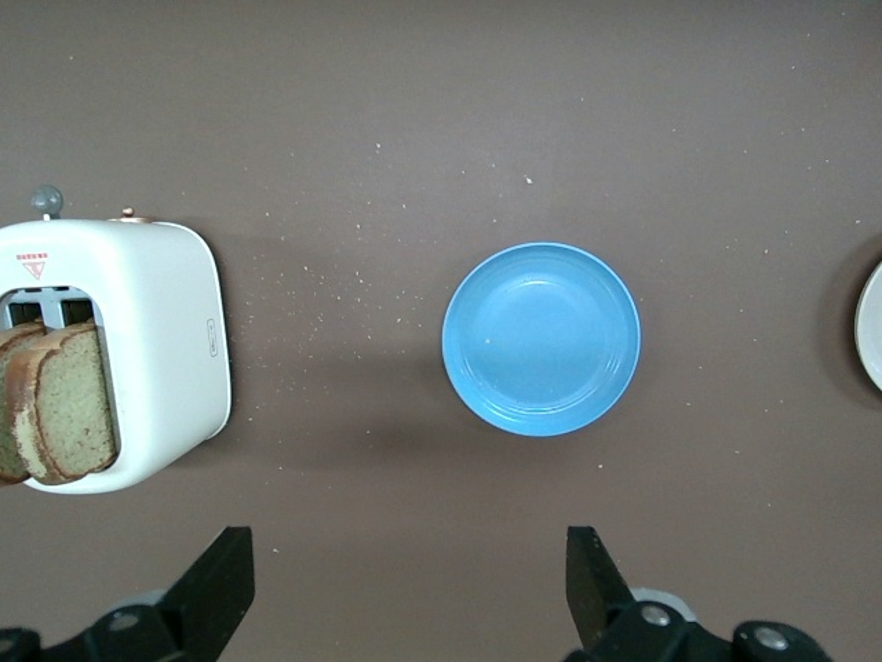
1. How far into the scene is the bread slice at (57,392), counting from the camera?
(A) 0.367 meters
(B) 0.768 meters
A
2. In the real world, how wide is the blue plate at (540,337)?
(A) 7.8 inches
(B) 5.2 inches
A
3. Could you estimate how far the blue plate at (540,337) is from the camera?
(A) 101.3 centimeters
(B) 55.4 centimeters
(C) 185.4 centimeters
B
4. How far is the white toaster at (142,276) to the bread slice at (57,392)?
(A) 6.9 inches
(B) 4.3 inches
B
